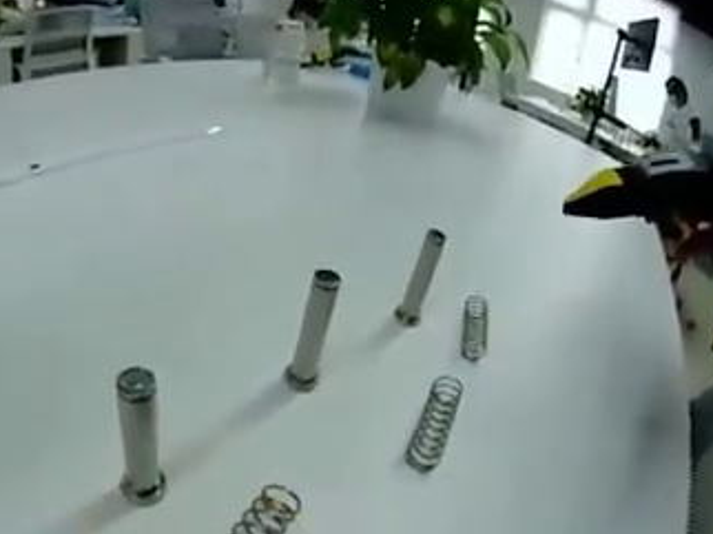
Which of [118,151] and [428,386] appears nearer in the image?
[428,386]

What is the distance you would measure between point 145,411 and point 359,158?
47.9 centimetres

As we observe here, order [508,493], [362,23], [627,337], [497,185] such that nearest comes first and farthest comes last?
[508,493], [627,337], [497,185], [362,23]

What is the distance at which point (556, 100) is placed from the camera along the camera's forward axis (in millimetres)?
4369

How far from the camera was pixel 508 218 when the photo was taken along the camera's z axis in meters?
0.51

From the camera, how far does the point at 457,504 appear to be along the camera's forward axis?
0.581 ft

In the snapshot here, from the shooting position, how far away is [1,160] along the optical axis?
37.5cm

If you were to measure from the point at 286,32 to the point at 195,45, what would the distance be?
1.74 m

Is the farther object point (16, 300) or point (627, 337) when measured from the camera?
point (627, 337)

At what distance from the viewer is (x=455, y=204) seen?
1.621 ft

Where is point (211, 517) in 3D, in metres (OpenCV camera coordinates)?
(-0.048, 0.088, 0.143)

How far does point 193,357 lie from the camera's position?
0.688ft

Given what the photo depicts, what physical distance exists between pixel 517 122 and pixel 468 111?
0.24 m

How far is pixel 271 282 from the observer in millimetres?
281

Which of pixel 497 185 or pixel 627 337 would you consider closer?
pixel 627 337

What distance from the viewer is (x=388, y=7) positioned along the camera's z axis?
0.72 m

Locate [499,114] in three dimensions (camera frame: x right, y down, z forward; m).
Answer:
(0.487, -0.503, 1.443)

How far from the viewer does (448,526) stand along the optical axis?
0.17 m

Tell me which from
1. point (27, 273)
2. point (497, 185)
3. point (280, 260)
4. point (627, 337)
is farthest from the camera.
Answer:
point (497, 185)

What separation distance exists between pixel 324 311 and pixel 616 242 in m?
0.56

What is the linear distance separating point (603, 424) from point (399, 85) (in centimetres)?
66.2

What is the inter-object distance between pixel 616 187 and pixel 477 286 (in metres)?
0.13

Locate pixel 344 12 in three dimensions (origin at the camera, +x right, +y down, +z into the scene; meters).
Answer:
(0.006, -0.475, 0.788)
